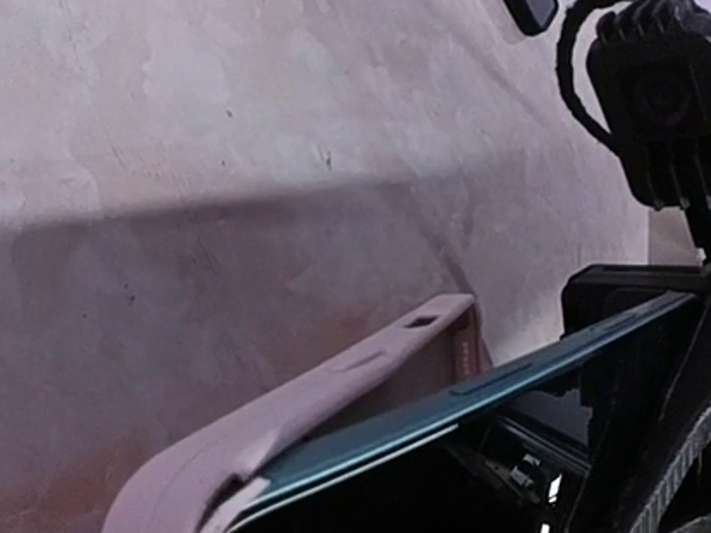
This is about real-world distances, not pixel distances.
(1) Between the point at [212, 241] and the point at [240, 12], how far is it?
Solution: Around 71 mm.
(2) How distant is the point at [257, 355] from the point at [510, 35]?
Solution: Around 262 mm.
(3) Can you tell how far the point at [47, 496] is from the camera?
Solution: Around 98 mm.
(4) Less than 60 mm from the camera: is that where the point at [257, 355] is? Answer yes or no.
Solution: No.
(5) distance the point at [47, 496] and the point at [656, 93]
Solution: Around 158 mm.
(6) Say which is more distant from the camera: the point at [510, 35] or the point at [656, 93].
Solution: The point at [510, 35].
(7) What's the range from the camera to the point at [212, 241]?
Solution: Around 142 mm.
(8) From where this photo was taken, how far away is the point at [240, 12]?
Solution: Around 164 mm.
